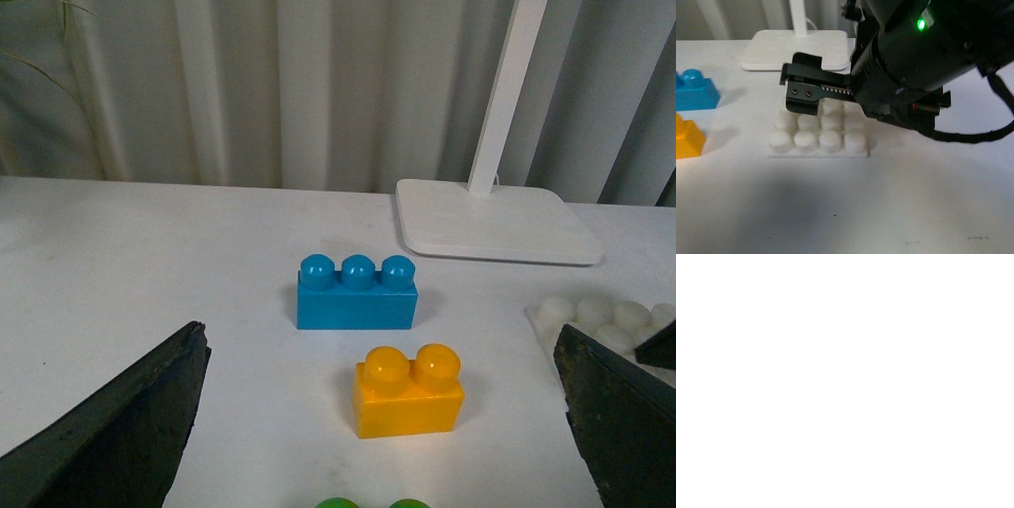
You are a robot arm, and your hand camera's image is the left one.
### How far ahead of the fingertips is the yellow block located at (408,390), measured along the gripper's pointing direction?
10.2 centimeters.

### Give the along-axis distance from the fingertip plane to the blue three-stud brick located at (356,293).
19.6 centimeters.

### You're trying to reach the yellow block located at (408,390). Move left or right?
Right.

